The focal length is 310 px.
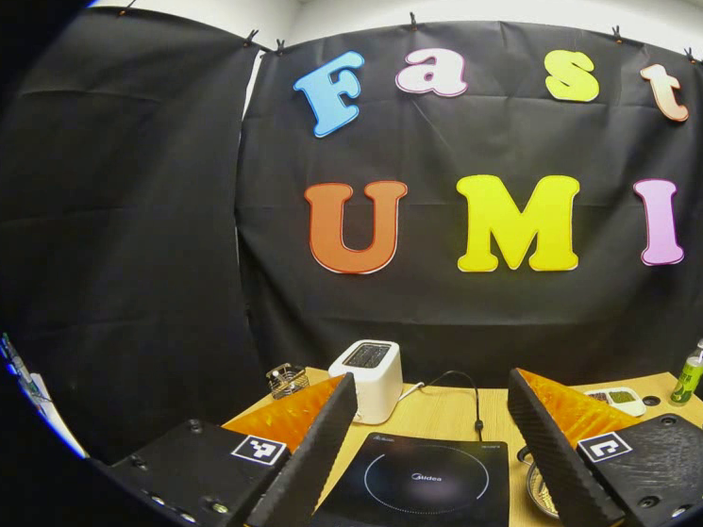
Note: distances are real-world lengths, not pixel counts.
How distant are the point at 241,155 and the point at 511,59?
1016mm

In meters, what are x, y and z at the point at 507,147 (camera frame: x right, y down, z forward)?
(0.434, -0.387, 0.728)

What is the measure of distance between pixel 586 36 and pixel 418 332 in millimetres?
1347

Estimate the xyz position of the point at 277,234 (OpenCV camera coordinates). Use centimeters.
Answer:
(-24.7, -10.4, 97.6)

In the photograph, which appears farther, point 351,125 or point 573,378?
point 351,125

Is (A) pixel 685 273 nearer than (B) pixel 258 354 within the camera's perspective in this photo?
Yes

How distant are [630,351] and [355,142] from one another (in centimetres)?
117.9

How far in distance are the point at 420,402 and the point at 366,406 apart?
0.638 feet

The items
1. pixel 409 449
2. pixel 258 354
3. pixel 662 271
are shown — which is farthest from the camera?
pixel 258 354

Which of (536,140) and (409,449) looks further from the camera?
(536,140)

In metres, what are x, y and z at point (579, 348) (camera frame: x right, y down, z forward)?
(0.650, 0.308, 0.672)

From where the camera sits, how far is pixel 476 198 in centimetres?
78.2

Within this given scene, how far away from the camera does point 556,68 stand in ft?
1.998

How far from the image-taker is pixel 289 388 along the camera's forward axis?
679 millimetres

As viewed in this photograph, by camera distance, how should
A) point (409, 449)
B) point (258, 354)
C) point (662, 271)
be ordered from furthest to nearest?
1. point (258, 354)
2. point (662, 271)
3. point (409, 449)

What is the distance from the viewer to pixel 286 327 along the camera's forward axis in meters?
1.008

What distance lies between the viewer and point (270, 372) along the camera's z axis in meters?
0.668

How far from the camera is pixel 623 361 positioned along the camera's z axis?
0.606 m

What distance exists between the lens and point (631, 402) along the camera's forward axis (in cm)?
40.7

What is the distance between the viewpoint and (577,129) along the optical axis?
0.622 meters

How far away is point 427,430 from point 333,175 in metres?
0.851

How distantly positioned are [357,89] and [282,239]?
631 mm

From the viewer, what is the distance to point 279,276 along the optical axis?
3.196 feet
